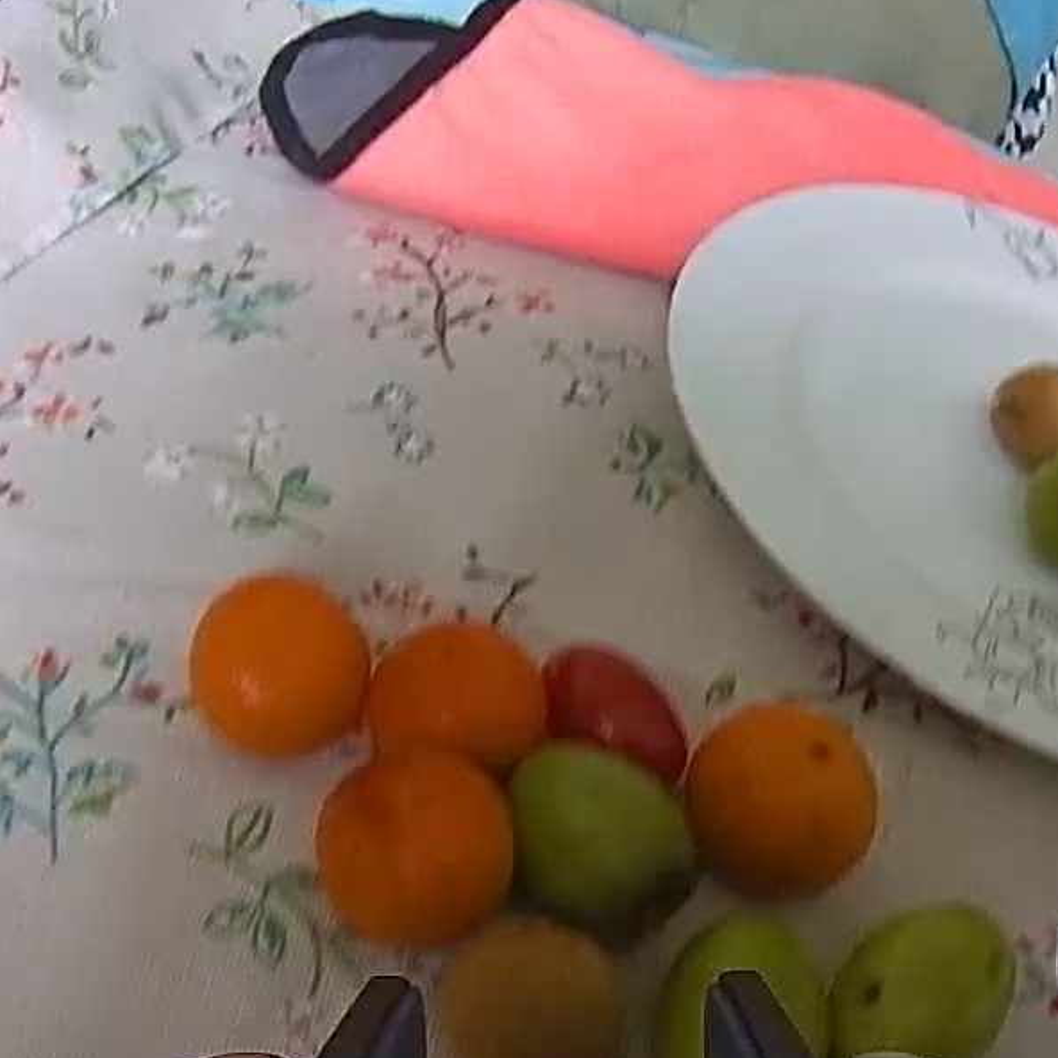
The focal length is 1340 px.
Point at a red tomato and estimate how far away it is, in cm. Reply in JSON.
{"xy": [617, 708], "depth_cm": 22.9}
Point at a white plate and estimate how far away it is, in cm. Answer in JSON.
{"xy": [858, 347], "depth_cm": 32.6}
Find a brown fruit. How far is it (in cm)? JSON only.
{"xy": [531, 1008], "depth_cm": 18.8}
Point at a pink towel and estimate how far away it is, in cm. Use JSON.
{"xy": [572, 142], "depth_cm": 33.4}
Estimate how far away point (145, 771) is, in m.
0.221
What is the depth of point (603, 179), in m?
0.332
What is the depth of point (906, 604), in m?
0.266
